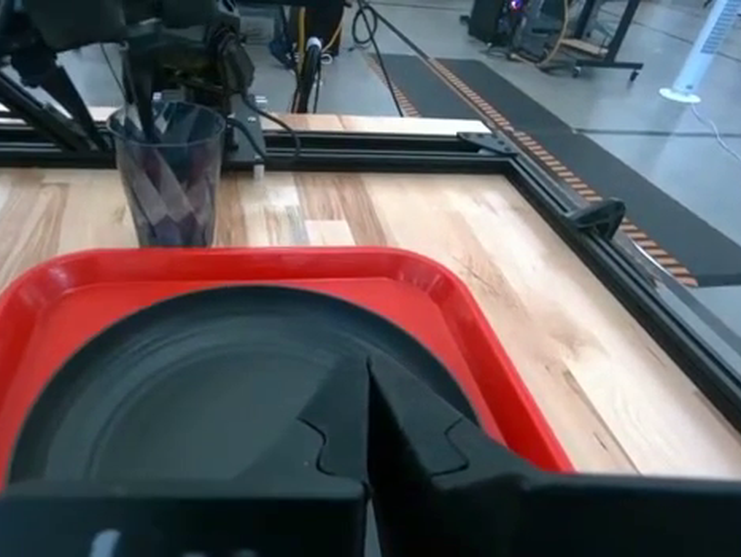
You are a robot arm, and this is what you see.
the cup at (170, 156) width (real) (cm) = 7.5
the cup at (170, 156) overall length (cm) = 11.3
the cup at (170, 156) range from camera (cm) = 37.4
